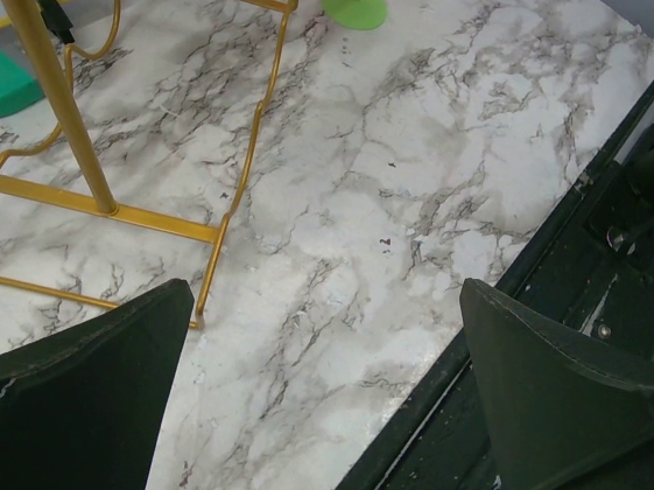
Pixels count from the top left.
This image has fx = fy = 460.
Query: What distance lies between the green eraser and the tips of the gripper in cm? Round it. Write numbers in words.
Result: thirty-four centimetres
